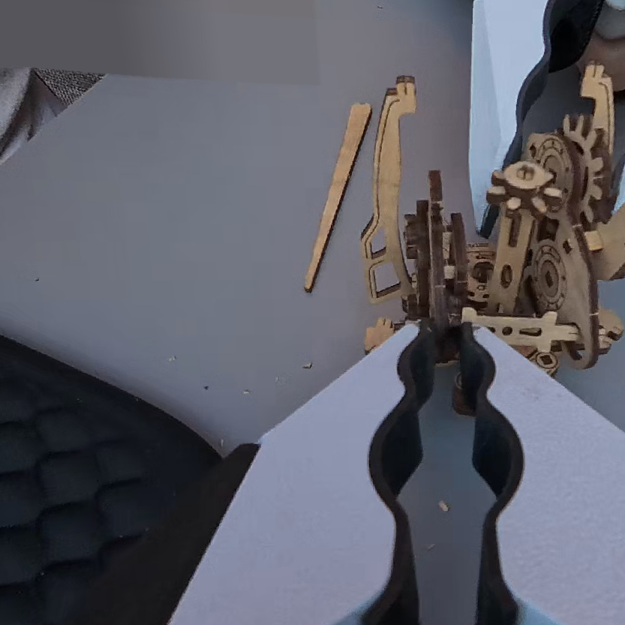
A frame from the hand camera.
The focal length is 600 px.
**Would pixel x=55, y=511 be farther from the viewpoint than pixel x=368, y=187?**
no

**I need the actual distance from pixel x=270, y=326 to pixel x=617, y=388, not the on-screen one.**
About 4.8 in apart.

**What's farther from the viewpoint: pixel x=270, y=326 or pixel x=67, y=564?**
Pixel x=270, y=326 is farther.

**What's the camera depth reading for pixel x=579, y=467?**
3.2 in, roughly.

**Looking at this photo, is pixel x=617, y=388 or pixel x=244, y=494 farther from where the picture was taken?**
Pixel x=617, y=388 is further.

